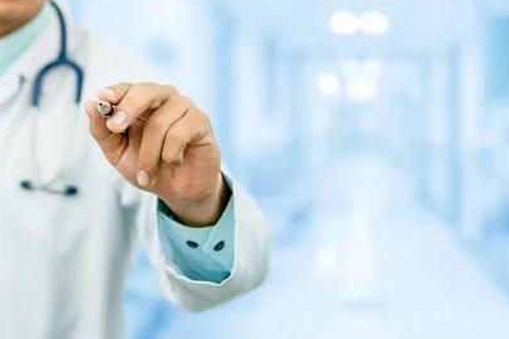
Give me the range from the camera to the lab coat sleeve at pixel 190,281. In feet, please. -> In this image, the depth of the lab coat sleeve at pixel 190,281 is roughly 3.9 feet.
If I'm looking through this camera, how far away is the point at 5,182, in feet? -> The range from the camera to the point at 5,182 is 4.4 feet.
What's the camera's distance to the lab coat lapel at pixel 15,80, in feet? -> Along the camera's viewing axis, the lab coat lapel at pixel 15,80 is 4.5 feet out.
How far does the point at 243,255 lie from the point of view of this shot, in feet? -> From where the picture was taken, the point at 243,255 is about 3.9 feet away.
